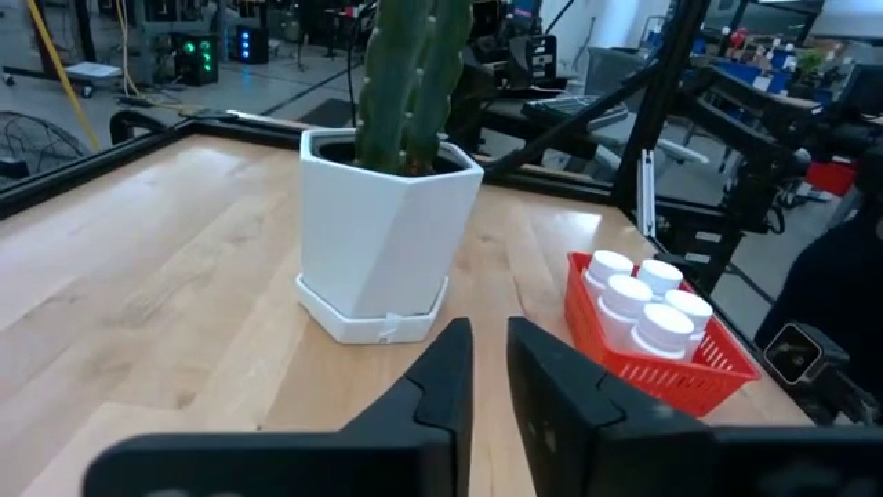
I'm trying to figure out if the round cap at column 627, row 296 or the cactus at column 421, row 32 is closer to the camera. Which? the cactus
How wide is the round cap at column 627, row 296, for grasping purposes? around 3.0 centimeters
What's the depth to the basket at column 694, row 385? around 33.2 centimeters
